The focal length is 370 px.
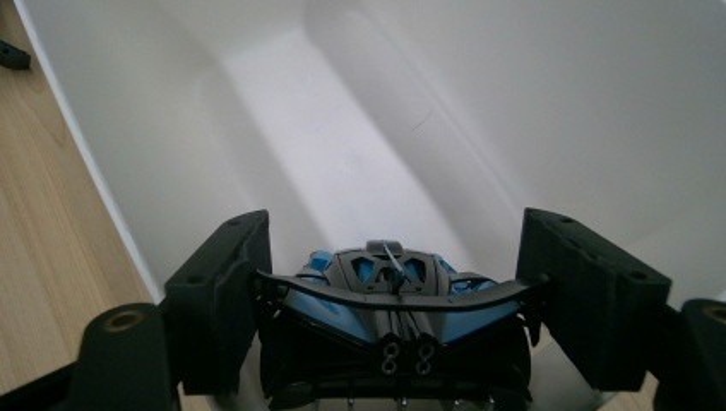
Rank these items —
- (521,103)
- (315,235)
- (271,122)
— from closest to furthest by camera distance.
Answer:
1. (521,103)
2. (315,235)
3. (271,122)

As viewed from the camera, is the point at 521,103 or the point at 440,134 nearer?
the point at 521,103

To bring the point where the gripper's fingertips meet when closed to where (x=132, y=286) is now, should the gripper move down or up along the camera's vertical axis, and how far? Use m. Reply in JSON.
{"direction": "down", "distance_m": 0.042}

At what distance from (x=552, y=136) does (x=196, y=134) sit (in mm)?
220

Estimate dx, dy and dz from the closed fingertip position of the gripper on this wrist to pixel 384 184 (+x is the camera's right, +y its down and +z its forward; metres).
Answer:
(0.006, -0.021, 0.136)

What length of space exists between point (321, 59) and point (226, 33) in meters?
0.07

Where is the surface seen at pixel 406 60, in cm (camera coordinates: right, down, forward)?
(3.2, -10.4, 26.7)

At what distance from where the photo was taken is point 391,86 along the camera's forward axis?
0.874 feet

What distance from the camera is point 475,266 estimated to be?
0.770 ft

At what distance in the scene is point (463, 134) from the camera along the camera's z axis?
0.26m

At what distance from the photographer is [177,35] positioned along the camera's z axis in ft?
0.74

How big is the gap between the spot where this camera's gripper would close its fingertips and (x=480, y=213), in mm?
149

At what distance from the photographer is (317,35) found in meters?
0.27

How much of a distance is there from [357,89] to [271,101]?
0.06 metres

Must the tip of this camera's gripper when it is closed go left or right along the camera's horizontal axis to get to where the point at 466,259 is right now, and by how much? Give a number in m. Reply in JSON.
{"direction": "right", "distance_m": 0.057}

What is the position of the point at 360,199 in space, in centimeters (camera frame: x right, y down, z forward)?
(-0.1, -0.4, 24.5)

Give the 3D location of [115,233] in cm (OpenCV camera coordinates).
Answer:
(-15.4, 1.8, 23.1)

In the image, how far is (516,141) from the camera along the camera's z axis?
0.22m

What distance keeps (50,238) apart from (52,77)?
18.4 cm

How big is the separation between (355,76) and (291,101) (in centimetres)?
4.9

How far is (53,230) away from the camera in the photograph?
22.9 centimetres

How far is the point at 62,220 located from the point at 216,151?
102 mm

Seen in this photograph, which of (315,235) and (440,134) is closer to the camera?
(315,235)

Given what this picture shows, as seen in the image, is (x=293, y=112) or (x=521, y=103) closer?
(x=521, y=103)

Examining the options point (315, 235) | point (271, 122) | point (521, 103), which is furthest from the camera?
point (271, 122)

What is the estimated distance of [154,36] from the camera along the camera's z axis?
0.695ft

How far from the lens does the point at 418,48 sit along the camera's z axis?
0.26m
